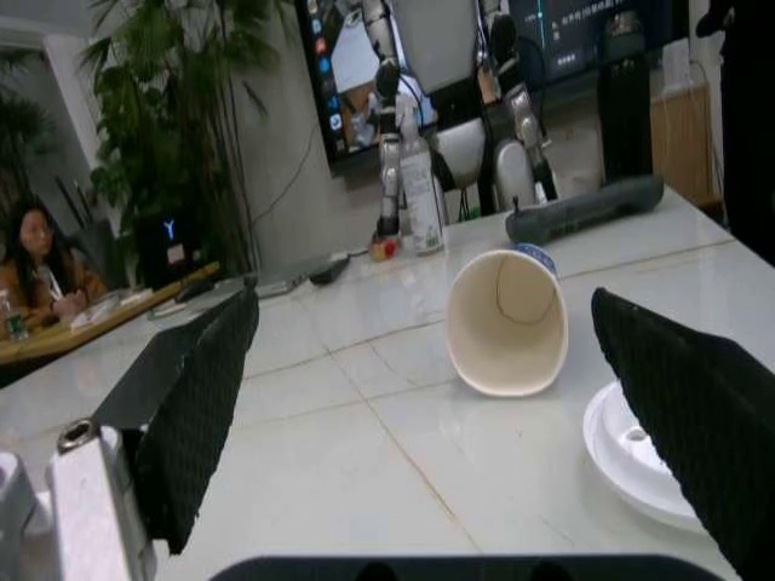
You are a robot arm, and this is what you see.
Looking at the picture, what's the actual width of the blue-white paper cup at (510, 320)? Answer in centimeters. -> 8.7 cm.
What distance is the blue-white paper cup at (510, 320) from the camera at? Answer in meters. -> 0.304 m.
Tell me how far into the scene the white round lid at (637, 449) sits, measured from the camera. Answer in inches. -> 8.0 in.
